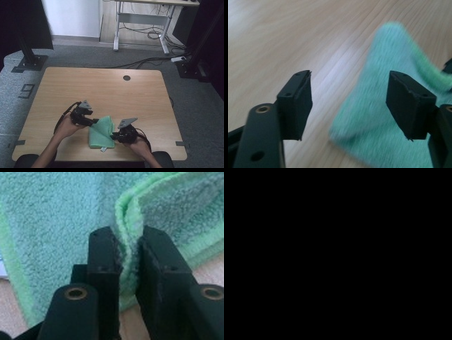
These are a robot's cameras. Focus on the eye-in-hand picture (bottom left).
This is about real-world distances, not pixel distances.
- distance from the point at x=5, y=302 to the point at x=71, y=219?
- 5.1 centimeters
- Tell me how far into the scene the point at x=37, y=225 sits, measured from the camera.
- 12.7 centimeters
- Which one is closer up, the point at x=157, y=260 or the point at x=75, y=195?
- The point at x=157, y=260
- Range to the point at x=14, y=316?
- 11.8 centimeters
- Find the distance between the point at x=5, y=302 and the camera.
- 13.0 centimeters
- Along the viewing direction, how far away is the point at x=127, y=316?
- 10.8 centimeters
